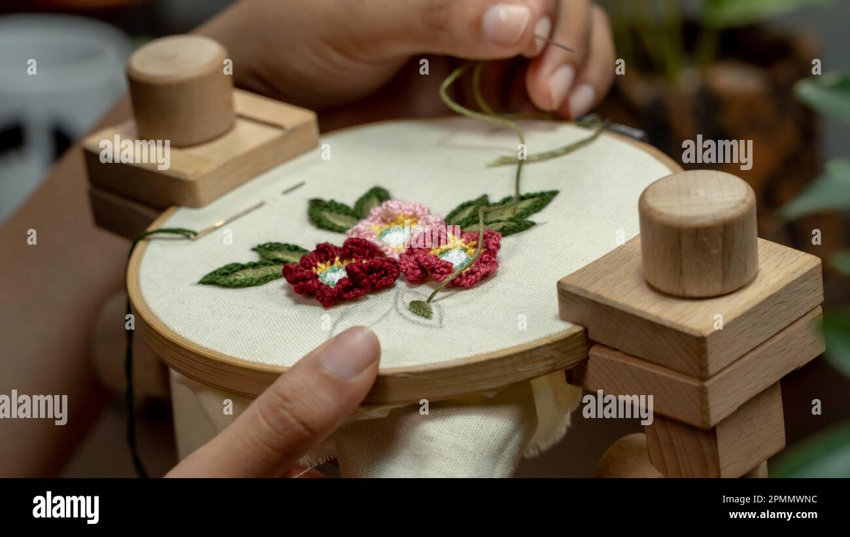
Measured from the camera, the green thread at (478, 115) is 0.538 meters away.
When the wooden embroidery hoop at (386, 379) and the sewing needle at (226, 221) are compared by camera distance, the farther is the sewing needle.
The straight-line distance between the embroidery hoop at (394, 377) and the green thread at (478, 115) is 0.145 meters.
